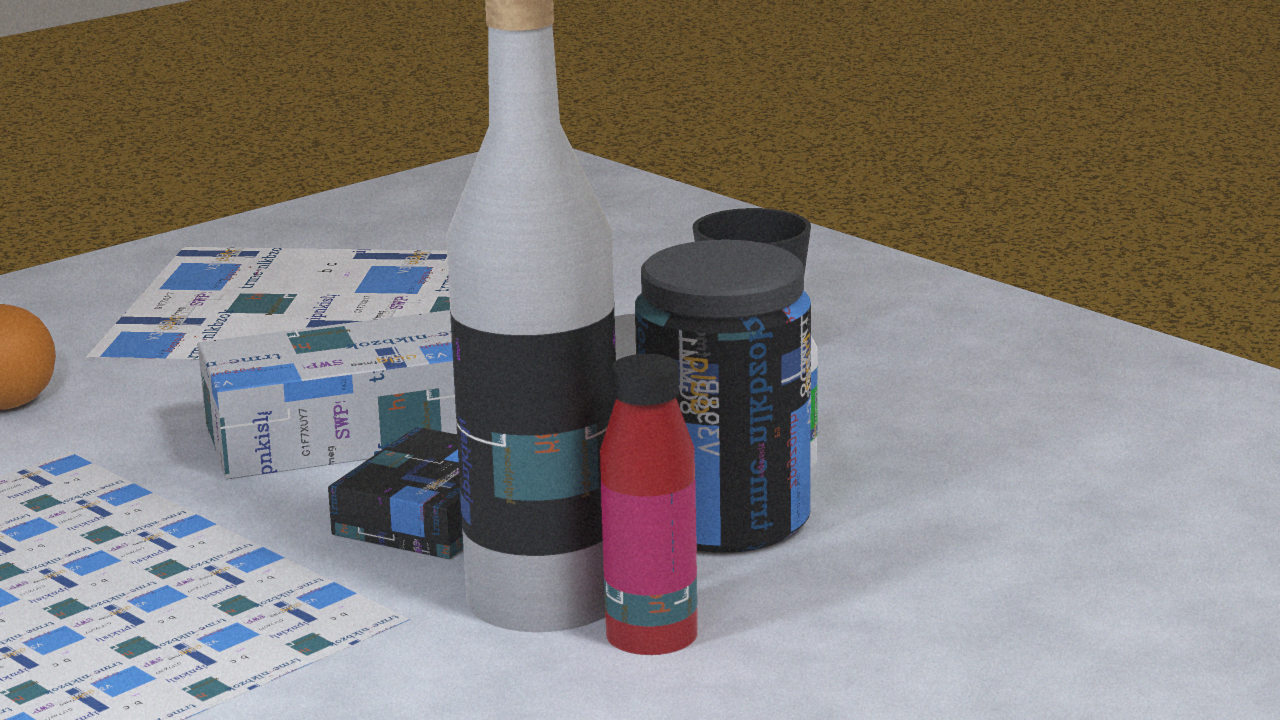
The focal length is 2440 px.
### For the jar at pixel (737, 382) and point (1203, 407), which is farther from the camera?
point (1203, 407)

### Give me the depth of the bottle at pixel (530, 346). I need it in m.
1.10

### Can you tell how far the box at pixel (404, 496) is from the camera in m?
1.23

